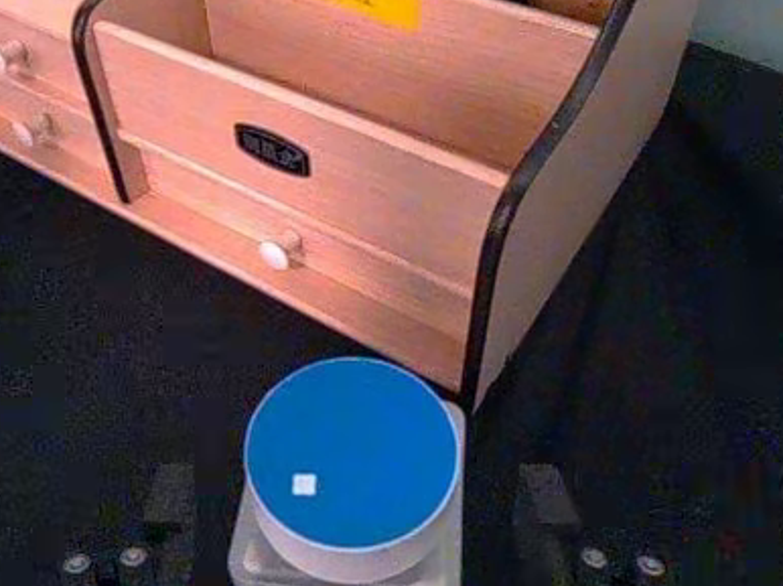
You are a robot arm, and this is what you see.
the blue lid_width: 2.0 inches
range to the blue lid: 7.8 inches
